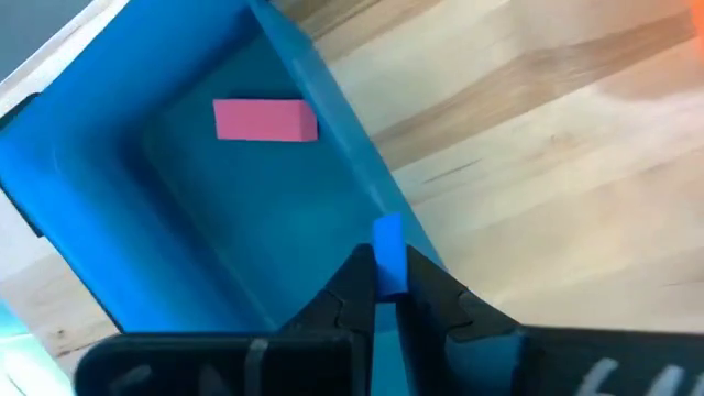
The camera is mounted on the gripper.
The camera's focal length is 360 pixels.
Is the distance from the camera to the spot at pixel (x=215, y=65) greater than the distance to the spot at pixel (x=248, y=273)? Answer in JSON.

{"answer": false}

If I'm looking through this camera, how far away is the spot at pixel (x=359, y=69) (millimeters)? Answer in JSON.

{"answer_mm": 154}

How far is the spot at pixel (x=502, y=124) from me, looking through this camera (millimeters)? Answer in JSON.

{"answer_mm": 148}

Please verify whether the lens is less than 400 millimeters from the spot at pixel (x=418, y=70). Answer in JSON.

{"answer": true}

What's the distance from my viewpoint to the spot at pixel (x=623, y=297) (millimeters)? Answer in JSON.

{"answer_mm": 163}

How far away does the spot at pixel (x=107, y=288) sit from the point where this was shot (millimeters)? Answer in JSON.

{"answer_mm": 150}

Estimate the distance that separates the spot at pixel (x=359, y=69) and the spot at pixel (x=502, y=124). Use millimeters. Answer in JSON.

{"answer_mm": 65}

